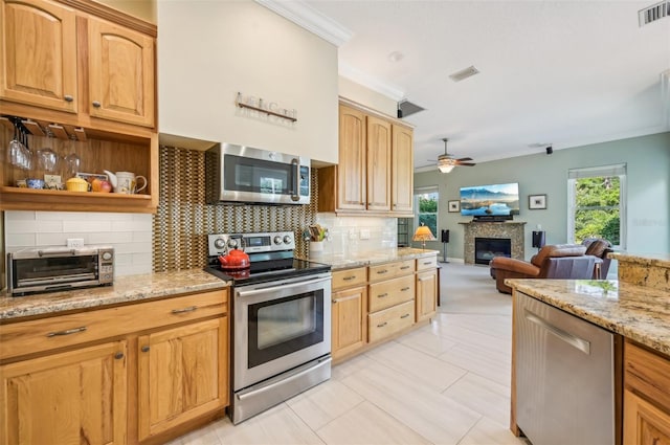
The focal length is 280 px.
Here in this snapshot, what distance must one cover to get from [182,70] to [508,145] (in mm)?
6840

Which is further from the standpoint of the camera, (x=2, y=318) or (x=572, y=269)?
(x=572, y=269)

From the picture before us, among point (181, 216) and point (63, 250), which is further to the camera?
point (181, 216)

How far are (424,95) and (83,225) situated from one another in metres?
3.90

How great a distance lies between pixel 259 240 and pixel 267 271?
22.2 inches

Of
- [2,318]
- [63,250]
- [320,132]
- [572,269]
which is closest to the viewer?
[2,318]

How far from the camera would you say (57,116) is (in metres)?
1.52

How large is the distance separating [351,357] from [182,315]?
1.61 metres

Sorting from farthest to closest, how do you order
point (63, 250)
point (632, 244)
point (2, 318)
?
point (632, 244)
point (63, 250)
point (2, 318)

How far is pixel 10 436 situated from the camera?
47.3 inches

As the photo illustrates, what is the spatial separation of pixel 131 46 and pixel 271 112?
0.92 meters

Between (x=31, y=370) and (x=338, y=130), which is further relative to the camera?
(x=338, y=130)

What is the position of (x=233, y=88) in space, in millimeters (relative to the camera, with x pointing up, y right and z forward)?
(981, -739, 2039)

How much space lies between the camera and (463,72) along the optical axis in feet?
10.5

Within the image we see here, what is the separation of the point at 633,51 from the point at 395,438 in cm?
417

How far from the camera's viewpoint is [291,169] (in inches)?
93.3

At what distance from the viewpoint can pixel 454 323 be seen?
3.53m

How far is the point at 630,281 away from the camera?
1.67 metres

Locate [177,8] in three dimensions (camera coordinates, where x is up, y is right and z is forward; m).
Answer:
(1.37, -1.01, 1.79)

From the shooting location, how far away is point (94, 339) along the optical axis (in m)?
1.36

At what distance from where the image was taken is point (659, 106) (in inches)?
164

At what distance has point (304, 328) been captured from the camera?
2.13 meters

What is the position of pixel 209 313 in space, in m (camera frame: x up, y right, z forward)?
(-0.56, -0.77, 1.71)
